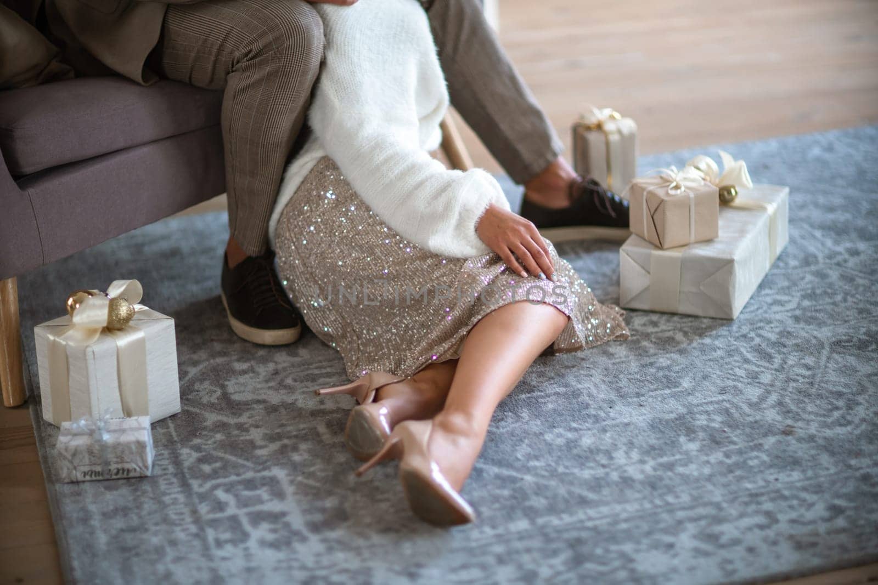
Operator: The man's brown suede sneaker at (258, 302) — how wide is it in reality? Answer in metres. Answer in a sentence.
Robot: The real-world width of the man's brown suede sneaker at (258, 302) is close to 0.13 meters.
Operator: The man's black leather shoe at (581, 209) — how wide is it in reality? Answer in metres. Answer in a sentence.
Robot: The real-world width of the man's black leather shoe at (581, 209) is close to 0.11 meters.
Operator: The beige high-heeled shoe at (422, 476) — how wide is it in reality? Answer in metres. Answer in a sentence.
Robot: The real-world width of the beige high-heeled shoe at (422, 476) is close to 0.07 meters.
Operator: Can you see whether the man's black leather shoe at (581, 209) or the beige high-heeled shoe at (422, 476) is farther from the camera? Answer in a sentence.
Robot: Between the man's black leather shoe at (581, 209) and the beige high-heeled shoe at (422, 476), the greater distance from the camera belongs to the man's black leather shoe.
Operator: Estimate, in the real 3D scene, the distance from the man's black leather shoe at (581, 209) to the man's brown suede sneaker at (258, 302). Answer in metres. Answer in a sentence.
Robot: distance from the man's black leather shoe at (581, 209) to the man's brown suede sneaker at (258, 302) is roughly 0.83 meters
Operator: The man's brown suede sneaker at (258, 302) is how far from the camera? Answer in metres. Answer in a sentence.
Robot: From where the picture was taken, the man's brown suede sneaker at (258, 302) is about 2.89 meters away.
